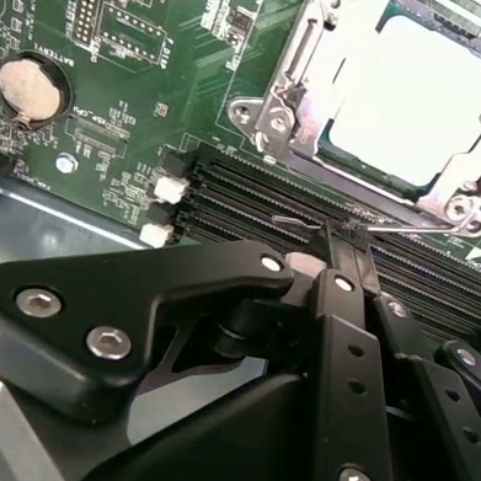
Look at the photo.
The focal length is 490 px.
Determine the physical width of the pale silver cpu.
4.3 centimetres.
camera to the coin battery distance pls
15.8 centimetres.
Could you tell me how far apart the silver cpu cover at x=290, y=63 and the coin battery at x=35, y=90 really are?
8.5 centimetres.
